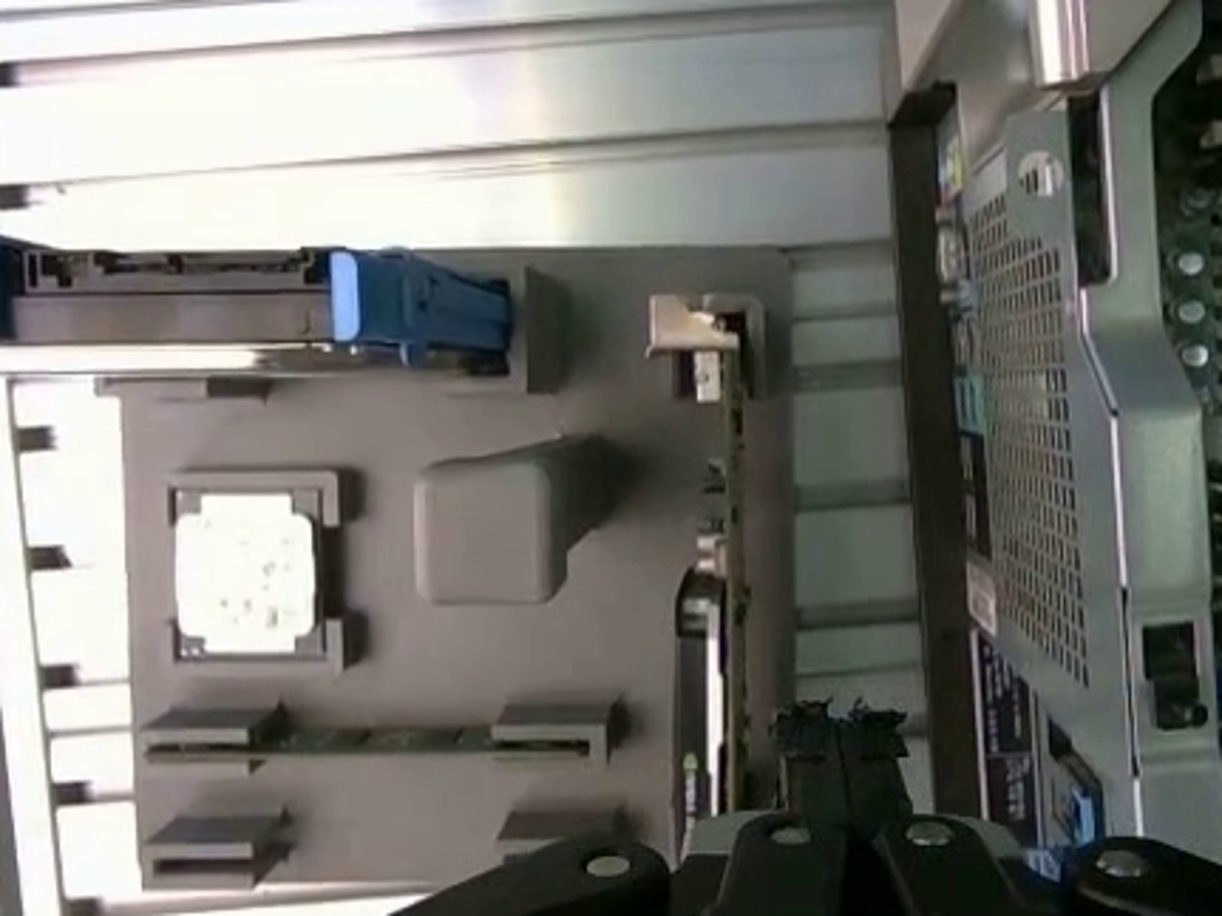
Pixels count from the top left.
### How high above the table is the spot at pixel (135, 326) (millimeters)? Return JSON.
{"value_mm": 153}

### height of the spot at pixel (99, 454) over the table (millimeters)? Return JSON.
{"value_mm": 0}

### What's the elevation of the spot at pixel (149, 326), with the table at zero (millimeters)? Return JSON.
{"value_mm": 153}

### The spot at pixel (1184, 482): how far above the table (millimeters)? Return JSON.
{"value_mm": 163}

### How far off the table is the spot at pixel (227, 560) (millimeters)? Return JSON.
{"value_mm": 20}

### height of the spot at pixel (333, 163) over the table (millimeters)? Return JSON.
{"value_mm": 0}

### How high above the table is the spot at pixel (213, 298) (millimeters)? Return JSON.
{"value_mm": 153}

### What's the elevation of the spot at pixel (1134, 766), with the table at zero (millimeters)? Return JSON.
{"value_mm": 161}

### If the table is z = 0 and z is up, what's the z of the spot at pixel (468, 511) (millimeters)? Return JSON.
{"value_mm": 141}

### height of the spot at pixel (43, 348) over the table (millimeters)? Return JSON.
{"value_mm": 152}

